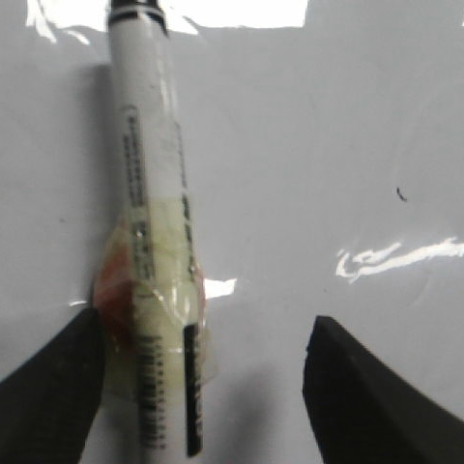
Query: What's the left-right and up-down distance between where the gripper is pointing and the marker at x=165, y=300, in m?
Result: 0.009 m to the left, then 0.016 m up
Query: Camera-to-marker range, in m?
Result: 0.107 m
